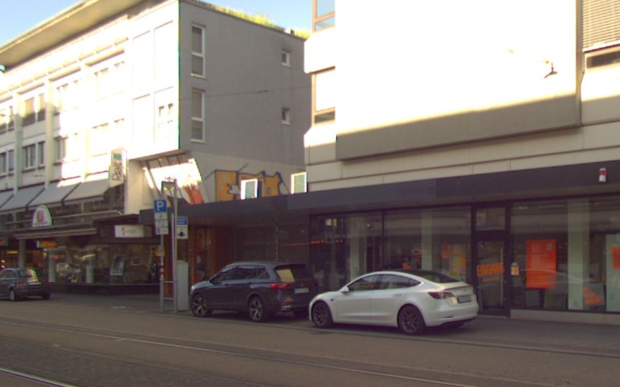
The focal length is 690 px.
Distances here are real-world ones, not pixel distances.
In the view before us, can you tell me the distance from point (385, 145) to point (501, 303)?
6339mm

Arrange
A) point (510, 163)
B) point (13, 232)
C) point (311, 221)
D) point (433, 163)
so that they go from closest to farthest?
point (510, 163)
point (433, 163)
point (311, 221)
point (13, 232)

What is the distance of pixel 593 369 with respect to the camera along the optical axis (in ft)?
30.6

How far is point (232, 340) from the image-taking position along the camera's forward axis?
14.1 meters

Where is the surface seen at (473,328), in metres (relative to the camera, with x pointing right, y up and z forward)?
(3.81, -3.05, 15.56)

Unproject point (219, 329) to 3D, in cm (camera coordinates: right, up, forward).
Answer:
(-213, -321, 1682)

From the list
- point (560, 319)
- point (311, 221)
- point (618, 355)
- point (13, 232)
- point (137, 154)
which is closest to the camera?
point (618, 355)

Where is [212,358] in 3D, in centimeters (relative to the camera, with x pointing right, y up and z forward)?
(-140, -236, 1017)

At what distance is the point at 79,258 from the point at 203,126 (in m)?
13.0

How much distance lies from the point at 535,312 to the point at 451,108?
6084 mm

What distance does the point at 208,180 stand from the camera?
31.4 m

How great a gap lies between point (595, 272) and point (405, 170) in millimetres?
6451

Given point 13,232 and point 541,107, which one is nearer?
point 541,107

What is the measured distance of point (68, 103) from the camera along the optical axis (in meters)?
39.6

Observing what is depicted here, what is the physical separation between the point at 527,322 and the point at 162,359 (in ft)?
31.7

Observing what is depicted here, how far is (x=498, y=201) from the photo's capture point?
60.9 feet

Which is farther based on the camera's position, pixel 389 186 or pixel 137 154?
pixel 137 154

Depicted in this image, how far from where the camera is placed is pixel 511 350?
38.6 ft

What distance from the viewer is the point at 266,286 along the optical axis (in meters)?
18.8

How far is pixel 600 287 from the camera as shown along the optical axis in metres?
16.3

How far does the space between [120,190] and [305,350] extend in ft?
81.3

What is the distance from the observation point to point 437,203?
65.9 ft
